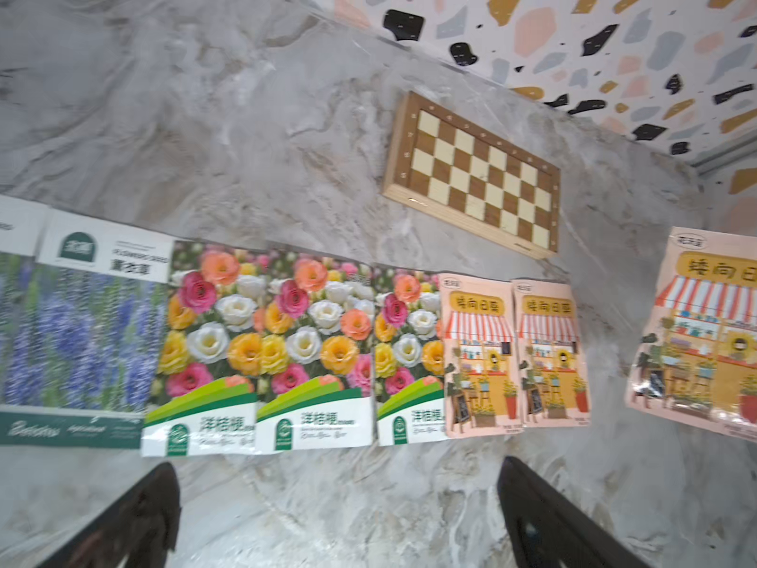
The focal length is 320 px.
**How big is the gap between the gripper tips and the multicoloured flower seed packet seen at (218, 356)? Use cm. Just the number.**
21.9

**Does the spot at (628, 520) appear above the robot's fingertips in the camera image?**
no

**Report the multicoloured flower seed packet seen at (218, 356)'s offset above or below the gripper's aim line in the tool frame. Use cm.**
8.6 down

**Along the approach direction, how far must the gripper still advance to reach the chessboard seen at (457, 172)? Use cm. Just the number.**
33.9

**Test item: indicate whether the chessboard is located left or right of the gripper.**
right

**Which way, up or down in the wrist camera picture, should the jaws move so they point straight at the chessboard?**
up

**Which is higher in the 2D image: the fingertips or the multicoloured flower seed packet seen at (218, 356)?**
the multicoloured flower seed packet seen at (218, 356)

